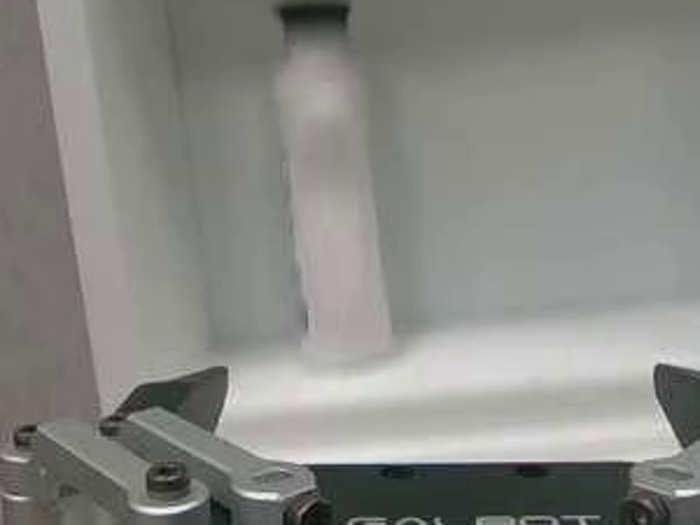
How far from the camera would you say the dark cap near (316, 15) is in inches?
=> 13.9 in
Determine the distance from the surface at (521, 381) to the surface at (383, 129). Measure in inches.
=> 5.4 in
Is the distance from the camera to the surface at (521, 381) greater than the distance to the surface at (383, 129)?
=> no
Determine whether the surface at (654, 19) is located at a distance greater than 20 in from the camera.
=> no
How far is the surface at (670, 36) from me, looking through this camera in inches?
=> 15.2 in
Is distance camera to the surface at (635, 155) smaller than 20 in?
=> yes
